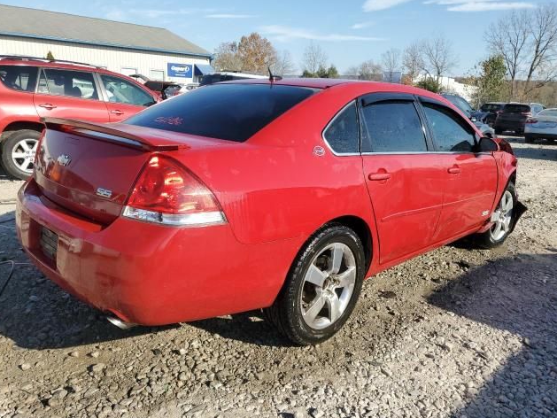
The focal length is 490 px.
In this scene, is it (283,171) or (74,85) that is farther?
(74,85)

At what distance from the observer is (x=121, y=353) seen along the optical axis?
2.79 meters

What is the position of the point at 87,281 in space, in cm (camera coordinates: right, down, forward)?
(-92, 35, 232)

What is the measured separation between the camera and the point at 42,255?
267cm

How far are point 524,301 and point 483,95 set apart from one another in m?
39.2

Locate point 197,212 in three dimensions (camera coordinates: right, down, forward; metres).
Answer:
(-0.38, 0.02, 2.24)

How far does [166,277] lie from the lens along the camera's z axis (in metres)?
2.22

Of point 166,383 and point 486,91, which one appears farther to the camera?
point 486,91

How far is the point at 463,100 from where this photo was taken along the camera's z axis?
1550 cm

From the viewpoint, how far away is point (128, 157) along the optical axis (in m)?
2.32

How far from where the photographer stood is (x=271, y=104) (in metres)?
3.04

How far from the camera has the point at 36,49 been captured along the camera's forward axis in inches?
1253

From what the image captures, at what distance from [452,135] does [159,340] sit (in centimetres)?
290

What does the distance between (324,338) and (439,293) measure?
1391 mm

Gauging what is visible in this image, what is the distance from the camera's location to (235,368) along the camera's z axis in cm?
273

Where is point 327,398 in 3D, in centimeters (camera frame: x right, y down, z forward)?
(25, 98, 250)

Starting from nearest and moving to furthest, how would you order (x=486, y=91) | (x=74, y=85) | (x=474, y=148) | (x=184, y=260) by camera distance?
(x=184, y=260) < (x=474, y=148) < (x=74, y=85) < (x=486, y=91)

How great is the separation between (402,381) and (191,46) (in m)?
41.2

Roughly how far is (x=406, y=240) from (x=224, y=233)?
5.47ft

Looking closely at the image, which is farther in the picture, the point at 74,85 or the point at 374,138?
the point at 74,85

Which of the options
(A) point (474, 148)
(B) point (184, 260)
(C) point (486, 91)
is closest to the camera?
(B) point (184, 260)

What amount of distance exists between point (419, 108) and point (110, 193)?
2539 millimetres

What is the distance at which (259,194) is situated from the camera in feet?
7.97
